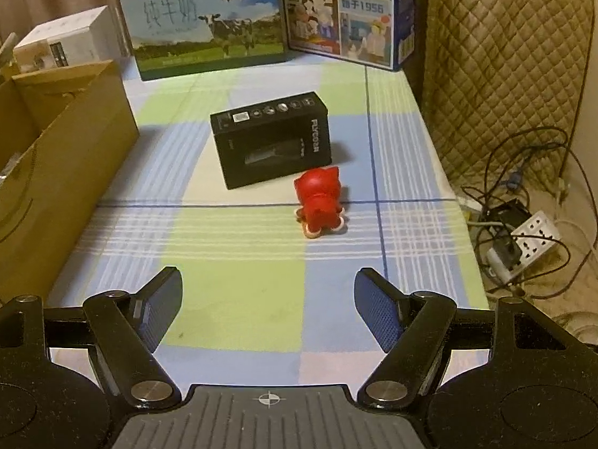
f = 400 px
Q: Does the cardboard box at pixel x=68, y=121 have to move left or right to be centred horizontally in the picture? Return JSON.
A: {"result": "right"}
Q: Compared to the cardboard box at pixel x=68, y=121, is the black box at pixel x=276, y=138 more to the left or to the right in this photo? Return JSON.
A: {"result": "right"}
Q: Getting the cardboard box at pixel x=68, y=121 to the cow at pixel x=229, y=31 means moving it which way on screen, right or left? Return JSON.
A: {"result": "right"}
